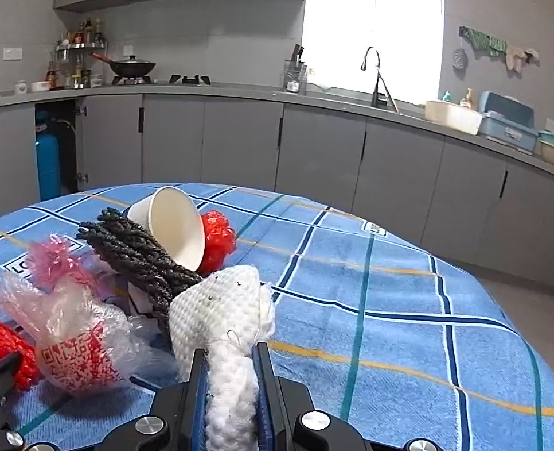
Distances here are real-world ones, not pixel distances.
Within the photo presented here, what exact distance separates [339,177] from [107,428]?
1784mm

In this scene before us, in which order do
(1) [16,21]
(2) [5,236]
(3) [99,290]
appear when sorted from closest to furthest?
1. (3) [99,290]
2. (2) [5,236]
3. (1) [16,21]

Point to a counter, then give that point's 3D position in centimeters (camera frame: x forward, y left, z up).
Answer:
[287, 96], at (173.2, -6.5, 65.7)

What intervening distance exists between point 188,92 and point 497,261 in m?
2.000

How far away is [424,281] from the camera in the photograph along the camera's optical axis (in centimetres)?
34.2

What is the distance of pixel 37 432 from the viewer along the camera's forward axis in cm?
12.7

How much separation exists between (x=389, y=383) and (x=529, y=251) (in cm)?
213.2

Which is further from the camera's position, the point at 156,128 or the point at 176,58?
the point at 176,58

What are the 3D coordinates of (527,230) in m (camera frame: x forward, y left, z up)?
(1.717, -1.494, 0.022)

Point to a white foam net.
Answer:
(224, 328)

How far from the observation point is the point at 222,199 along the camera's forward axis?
1.682 ft

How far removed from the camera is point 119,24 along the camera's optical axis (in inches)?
88.18

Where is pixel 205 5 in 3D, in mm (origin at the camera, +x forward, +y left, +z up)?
(2137, 438, 1580)

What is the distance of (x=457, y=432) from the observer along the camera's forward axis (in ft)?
0.550

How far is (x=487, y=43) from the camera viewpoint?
1.891 meters

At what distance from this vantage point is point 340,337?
255 millimetres

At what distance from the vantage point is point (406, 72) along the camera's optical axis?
2.116m

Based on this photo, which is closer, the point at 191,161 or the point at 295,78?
the point at 191,161

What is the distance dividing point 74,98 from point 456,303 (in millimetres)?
2289
